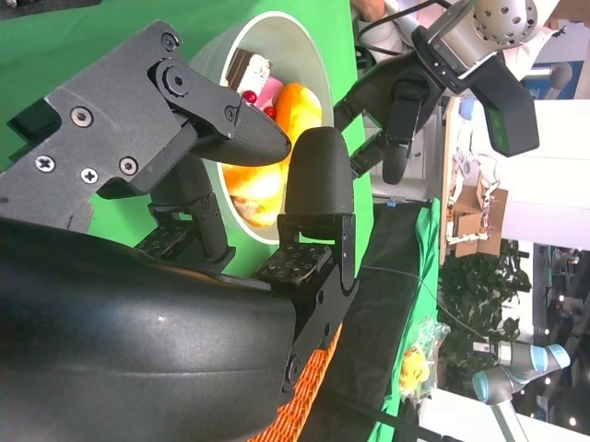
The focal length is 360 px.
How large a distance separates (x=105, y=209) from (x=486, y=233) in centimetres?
247.7

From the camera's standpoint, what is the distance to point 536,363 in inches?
43.21

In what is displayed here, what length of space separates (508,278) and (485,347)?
3497 millimetres

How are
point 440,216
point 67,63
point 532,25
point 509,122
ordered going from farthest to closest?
1. point 440,216
2. point 509,122
3. point 532,25
4. point 67,63

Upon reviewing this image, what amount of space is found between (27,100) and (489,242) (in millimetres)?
2570

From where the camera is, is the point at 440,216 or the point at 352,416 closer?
the point at 352,416

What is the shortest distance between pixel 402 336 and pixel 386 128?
2.611ft

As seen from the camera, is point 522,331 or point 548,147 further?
point 522,331

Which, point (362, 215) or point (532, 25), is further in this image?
point (362, 215)

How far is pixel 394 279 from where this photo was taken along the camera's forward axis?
116.6cm

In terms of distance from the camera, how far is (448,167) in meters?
2.00

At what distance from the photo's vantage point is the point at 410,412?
111.0cm

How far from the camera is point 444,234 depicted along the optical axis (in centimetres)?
222.0

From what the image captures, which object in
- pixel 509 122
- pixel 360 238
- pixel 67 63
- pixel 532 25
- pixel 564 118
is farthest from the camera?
pixel 564 118

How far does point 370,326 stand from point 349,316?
0.225 feet

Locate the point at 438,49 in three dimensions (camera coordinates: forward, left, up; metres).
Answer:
(0.361, -0.140, 0.174)

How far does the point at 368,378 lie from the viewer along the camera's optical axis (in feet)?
3.09

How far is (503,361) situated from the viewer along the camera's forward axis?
45.19 inches

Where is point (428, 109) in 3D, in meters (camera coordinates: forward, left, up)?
(0.409, -0.147, 0.128)

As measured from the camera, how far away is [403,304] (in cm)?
110.2

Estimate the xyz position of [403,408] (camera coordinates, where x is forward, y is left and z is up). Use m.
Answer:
(1.068, -0.309, -0.567)

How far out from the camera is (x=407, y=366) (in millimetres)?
1025

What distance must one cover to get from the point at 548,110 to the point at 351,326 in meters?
1.85
